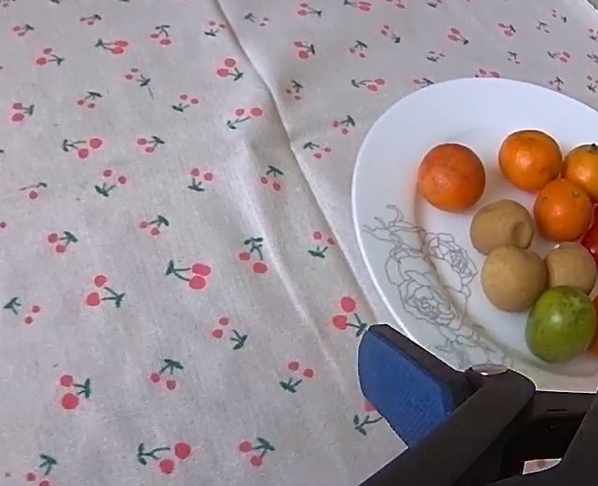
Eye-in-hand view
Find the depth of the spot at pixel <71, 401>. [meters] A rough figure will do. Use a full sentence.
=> The estimated depth of the spot at pixel <71, 401> from the camera is 0.21 m.
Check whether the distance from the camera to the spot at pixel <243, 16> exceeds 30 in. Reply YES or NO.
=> NO.
